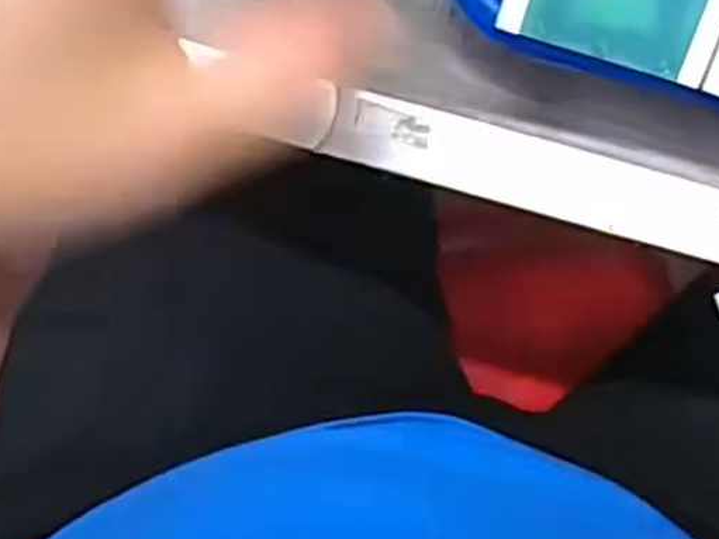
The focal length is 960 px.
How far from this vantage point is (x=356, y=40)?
26.1 cm

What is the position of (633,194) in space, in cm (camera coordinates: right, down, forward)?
(7.7, -2.1, 25.9)

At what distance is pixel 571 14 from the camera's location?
0.678 ft

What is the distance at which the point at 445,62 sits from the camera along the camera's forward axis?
0.860 feet

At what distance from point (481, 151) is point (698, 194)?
62 millimetres

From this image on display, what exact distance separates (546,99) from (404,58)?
0.136 feet

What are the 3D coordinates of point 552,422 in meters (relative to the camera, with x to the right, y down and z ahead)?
(0.092, 0.070, 0.446)

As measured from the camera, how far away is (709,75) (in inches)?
8.28

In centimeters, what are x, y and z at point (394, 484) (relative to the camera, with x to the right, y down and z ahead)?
(1.4, 6.9, 32.3)

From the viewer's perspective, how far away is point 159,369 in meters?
0.370

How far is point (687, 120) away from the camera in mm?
257

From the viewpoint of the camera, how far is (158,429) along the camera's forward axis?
0.378 m

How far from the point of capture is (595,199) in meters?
0.259

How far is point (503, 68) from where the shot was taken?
0.263m
